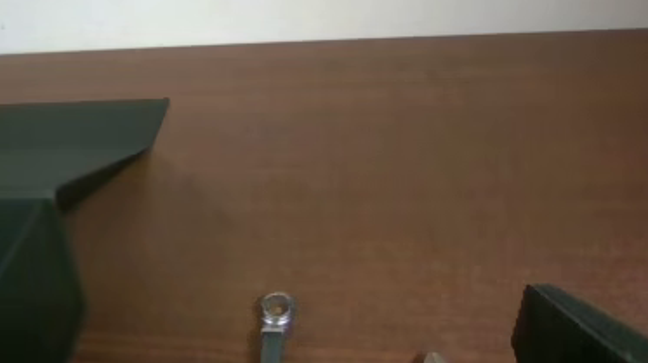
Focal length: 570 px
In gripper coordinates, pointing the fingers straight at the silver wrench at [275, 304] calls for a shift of 1.9 centimeters to the right and 17.4 centimeters down.
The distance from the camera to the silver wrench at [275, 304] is 33.1 centimeters.
